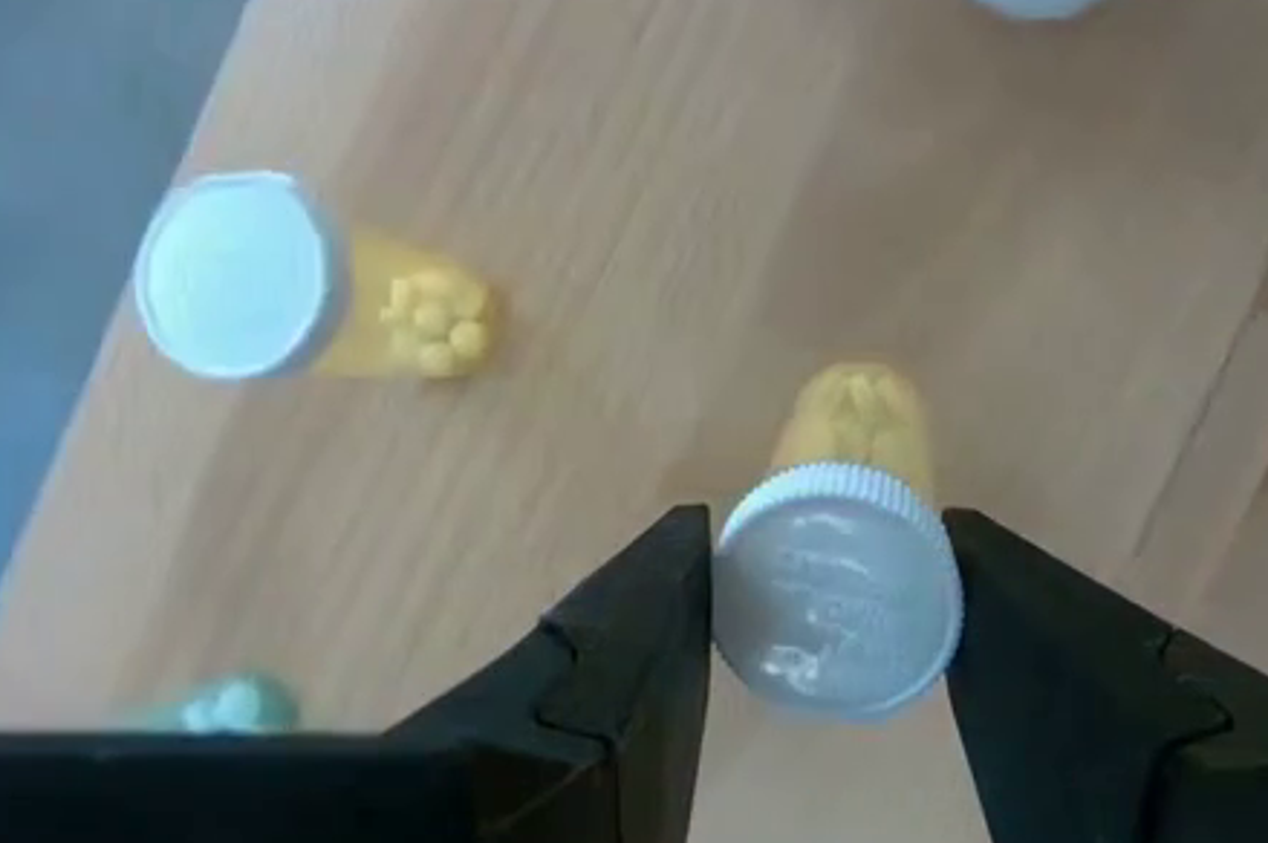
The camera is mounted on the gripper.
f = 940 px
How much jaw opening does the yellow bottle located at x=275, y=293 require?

around 22 mm

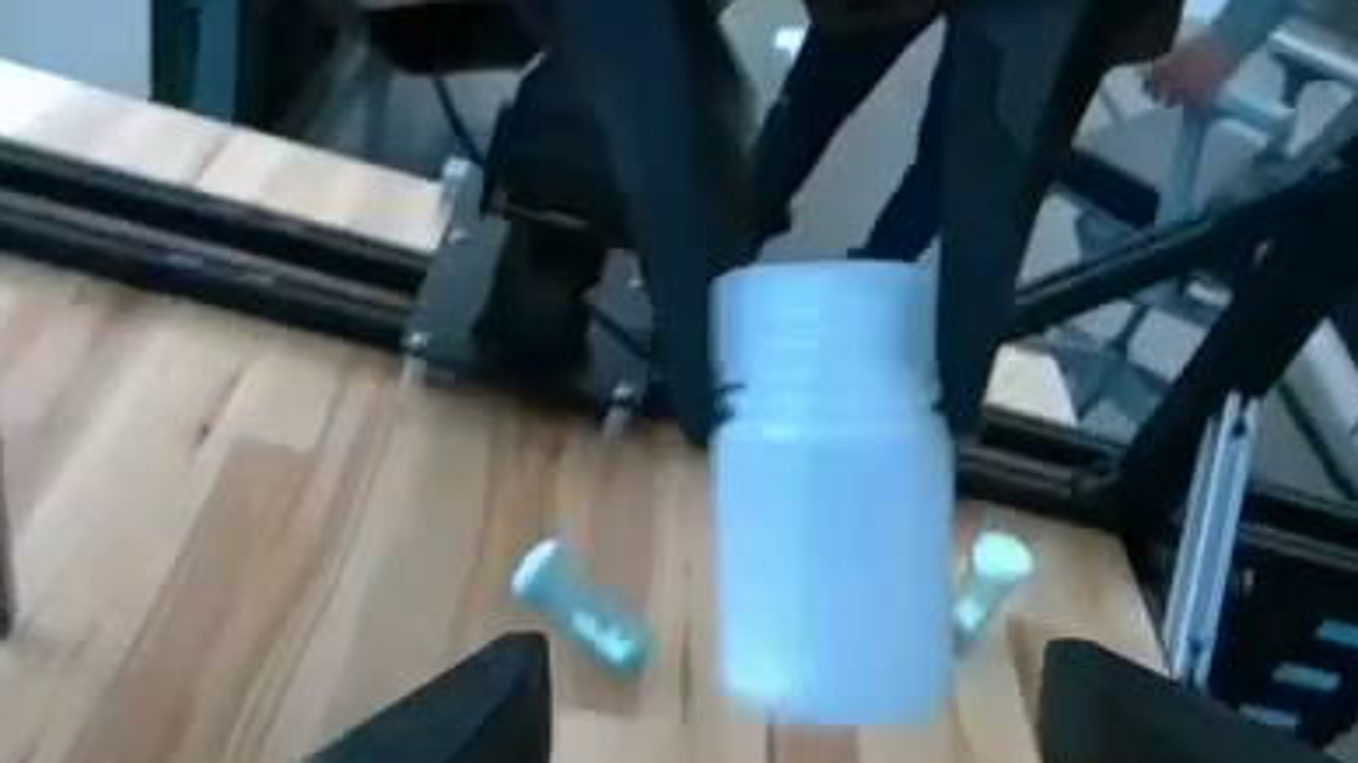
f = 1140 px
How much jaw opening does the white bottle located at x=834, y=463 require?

around 32 mm

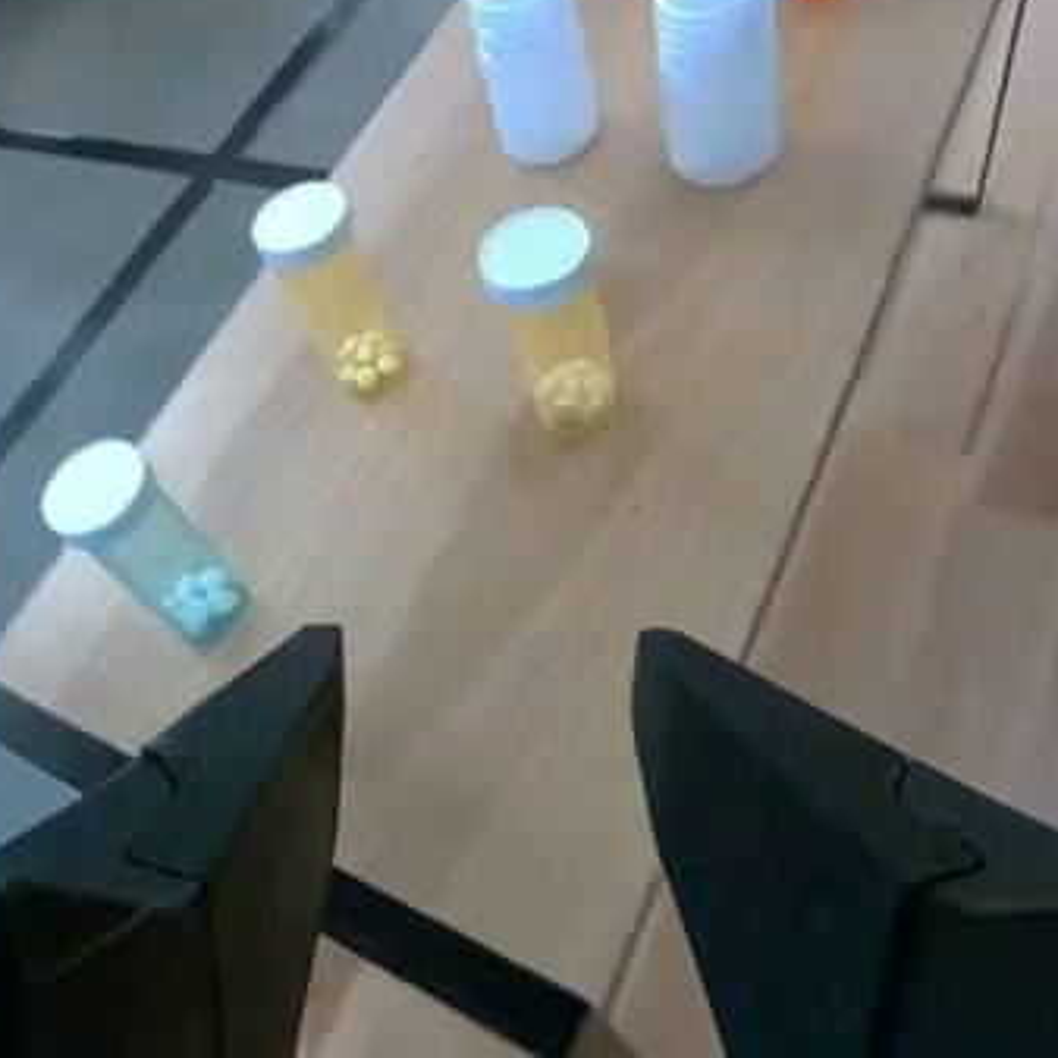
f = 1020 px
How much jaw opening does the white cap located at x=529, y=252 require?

around 26 mm

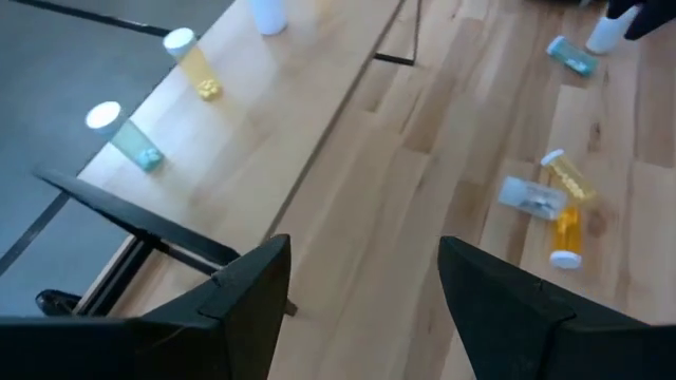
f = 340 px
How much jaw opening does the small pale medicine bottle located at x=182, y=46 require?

around 22 mm

